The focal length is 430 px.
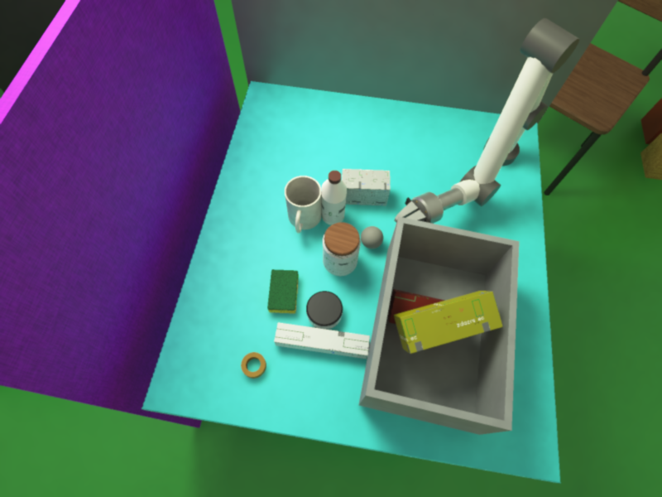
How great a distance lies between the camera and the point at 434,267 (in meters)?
1.061

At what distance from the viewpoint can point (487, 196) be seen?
1.035m

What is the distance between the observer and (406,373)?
3.112 ft

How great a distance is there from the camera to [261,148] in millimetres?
1216

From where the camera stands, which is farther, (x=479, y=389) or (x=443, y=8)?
(x=443, y=8)

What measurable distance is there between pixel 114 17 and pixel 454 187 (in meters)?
0.780

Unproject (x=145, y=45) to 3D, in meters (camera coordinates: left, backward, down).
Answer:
(0.362, -0.834, -0.394)

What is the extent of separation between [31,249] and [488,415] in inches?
32.94

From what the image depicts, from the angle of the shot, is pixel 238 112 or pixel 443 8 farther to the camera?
pixel 238 112

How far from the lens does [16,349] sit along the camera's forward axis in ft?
2.038

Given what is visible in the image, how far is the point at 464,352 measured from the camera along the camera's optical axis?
0.972 meters

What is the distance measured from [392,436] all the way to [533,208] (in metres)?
0.696

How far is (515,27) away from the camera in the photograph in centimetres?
103.8

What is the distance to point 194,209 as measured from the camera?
121.0cm

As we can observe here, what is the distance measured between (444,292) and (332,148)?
51.2cm

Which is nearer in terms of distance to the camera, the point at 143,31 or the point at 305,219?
the point at 143,31

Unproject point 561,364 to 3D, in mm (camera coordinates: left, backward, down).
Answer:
(-914, -1696, 458)
